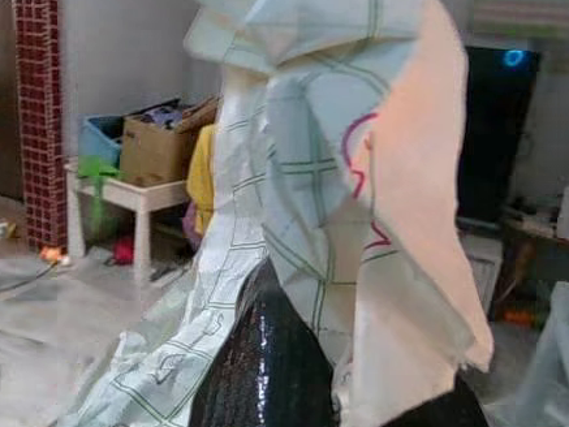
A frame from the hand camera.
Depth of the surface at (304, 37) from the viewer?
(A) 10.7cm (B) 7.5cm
B
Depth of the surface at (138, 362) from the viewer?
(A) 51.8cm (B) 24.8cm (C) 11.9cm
C
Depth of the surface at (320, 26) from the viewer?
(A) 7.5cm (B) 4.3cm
A
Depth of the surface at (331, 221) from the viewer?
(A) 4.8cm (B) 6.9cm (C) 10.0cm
B
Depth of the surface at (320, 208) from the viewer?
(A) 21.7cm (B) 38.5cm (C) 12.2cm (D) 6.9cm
D
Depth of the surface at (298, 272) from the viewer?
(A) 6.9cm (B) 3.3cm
A
